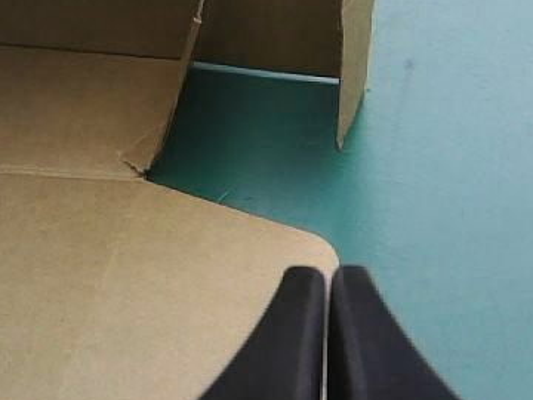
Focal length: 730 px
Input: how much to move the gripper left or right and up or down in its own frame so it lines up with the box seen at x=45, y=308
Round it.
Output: left by 11 centimetres; down by 10 centimetres
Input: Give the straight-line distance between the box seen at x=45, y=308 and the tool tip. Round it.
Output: 21 centimetres
